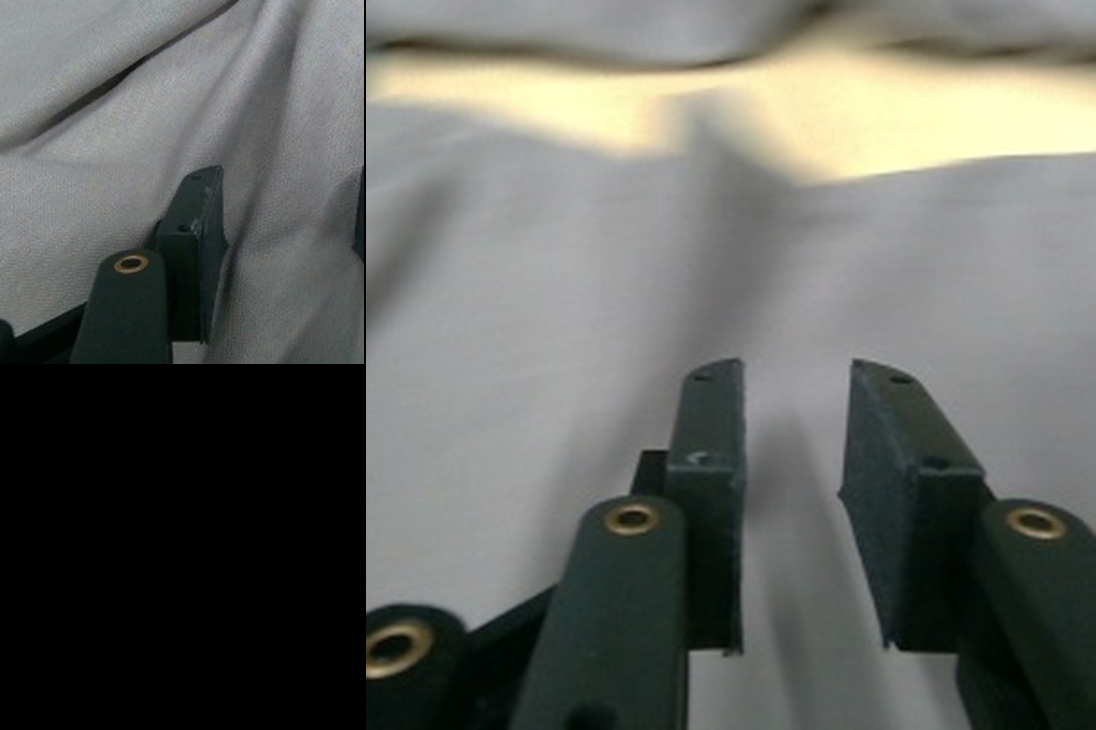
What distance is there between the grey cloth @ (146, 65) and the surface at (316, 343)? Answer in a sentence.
The distance separating the grey cloth @ (146, 65) and the surface at (316, 343) is roughly 9 cm.
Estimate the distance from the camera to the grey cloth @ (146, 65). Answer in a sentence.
Relative to the camera, the grey cloth @ (146, 65) sits at a depth of 12 cm.
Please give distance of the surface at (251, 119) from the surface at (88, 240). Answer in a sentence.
From the surface at (251, 119) to the surface at (88, 240) it is 5 cm.
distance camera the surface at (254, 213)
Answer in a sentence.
From where the picture was taken, the surface at (254, 213) is about 9 cm away.
